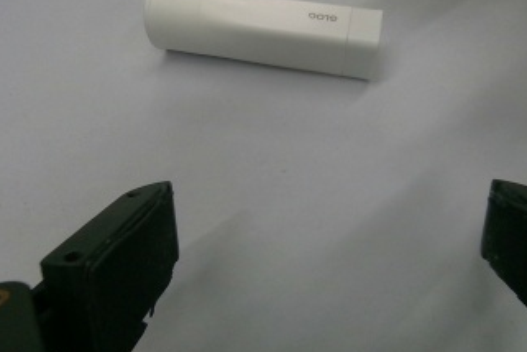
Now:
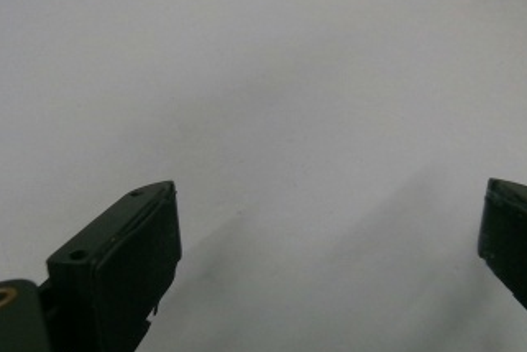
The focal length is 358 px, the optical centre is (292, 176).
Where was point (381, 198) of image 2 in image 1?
[422, 160]
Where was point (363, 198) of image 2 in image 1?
[405, 160]
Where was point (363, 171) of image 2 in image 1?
[404, 135]
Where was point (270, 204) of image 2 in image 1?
[314, 164]
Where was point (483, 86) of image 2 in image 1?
[521, 57]
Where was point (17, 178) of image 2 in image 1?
[68, 136]
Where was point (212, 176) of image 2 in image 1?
[257, 137]
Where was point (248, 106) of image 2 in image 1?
[290, 72]
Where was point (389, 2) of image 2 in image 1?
out of view
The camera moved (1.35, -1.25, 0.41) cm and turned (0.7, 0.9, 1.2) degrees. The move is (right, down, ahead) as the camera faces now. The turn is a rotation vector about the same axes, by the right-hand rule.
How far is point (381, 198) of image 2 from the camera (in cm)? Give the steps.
Same point in image 1: (422, 160)
Lens distortion: small
Without the rotation = (422, 160) rotated by (-0.7, -0.9, -1.2) degrees = (415, 162)
Parallax in y = 162 - 198 = -36 px
Pixels from centre = 162 - 176 = -14 px
Depth = (focal length * move down - pixels from centre * move ahead) / parallax = (358 * (-1.25) - (-14) * 0.41) / (-36) = (-447.5 - (-5.74)) / (-36) = -441.76 / (-36) = 12.3 cm
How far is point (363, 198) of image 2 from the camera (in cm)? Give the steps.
Same point in image 1: (405, 160)
Lens distortion: small
Without the rotation = (405, 160) rotated by (-0.7, -0.9, -1.2) degrees = (398, 162)
Parallax in y = 162 - 198 = -36 px
Pixels from centre = 162 - 176 = -14 px
Depth = (focal length * move down - pixels from centre * move ahead) / parallax = (358 * (-1.25) - (-14) * 0.41) / (-36) = (-447.5 - (-5.74)) / (-36) = -441.76 / (-36) = 12.3 cm
